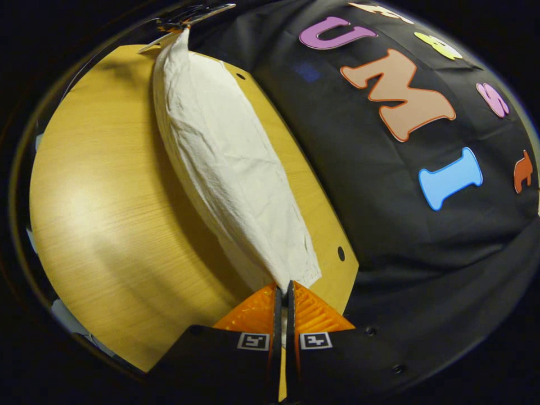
How far away from the viewer does the spot at [412, 142] sit? (in centimeters)
Answer:
39.8 cm
How far away from the viewer does the spot at [151, 249] sit? (in centimeters)
Answer:
14.0 cm
How far away from the viewer does the spot at [338, 124] sit? (in centimeters)
Answer:
52.3 cm
How far away from the viewer does the spot at [371, 165] sit? (in centimeters)
Answer:
50.0 cm
